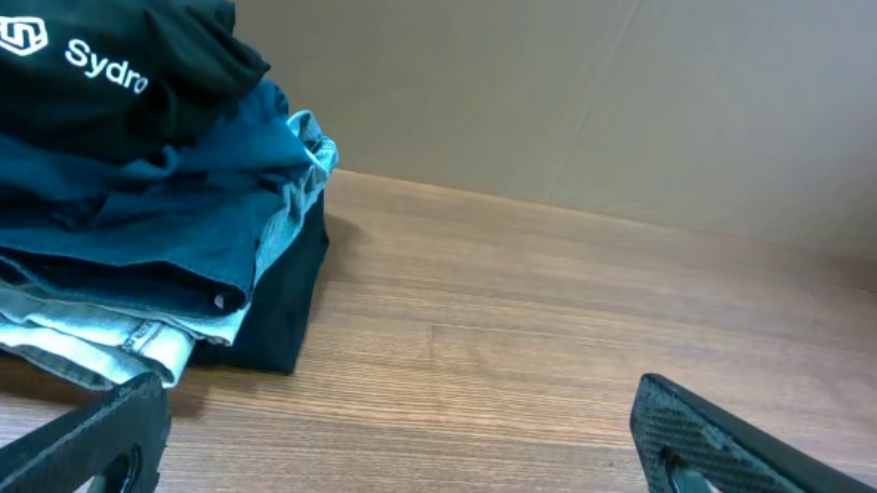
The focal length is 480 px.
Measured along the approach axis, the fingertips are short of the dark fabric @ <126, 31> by 18 cm.
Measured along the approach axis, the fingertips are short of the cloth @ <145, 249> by 15 cm.
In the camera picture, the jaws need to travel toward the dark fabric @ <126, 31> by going up.
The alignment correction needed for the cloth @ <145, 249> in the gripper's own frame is 14 cm to the left and 5 cm down.
